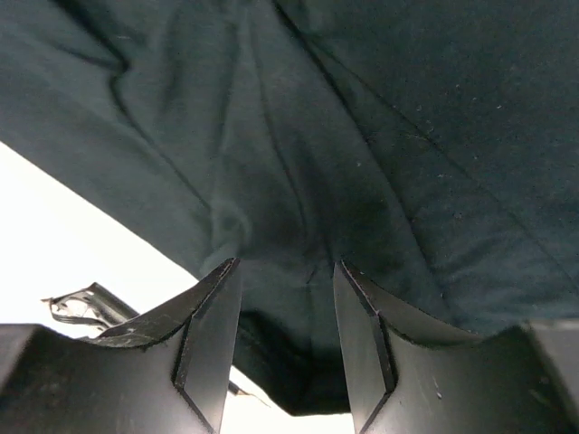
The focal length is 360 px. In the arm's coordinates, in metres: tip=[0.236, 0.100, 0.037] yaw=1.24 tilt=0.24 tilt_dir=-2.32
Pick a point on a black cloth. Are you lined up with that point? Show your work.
Black cloth: at (393, 136)
Spot straight below the gripper: (292, 244)
Error right in the picture ≈ 0.033 m
Error up in the picture ≈ 0.055 m
Picture right, in the arm's axes = (cos(yaw), sin(yaw)) = (cos(1.24), sin(1.24)) = (0.325, 0.946)
Picture up, in the arm's axes = (-sin(yaw), cos(yaw)) = (-0.946, 0.325)
Move = error right × picture right + error up × picture up = 0.033 × (0.325, 0.946) + 0.055 × (-0.946, 0.325) = (-0.041, 0.049) m
Target = tip + move = (0.236, 0.100) + (-0.041, 0.049) = (0.195, 0.149) m
Length of the move = √((-0.041)² + 0.049²) = 0.064 m
Lined up (within 0.02 m)? 0.064 ≥ 0.02, so no
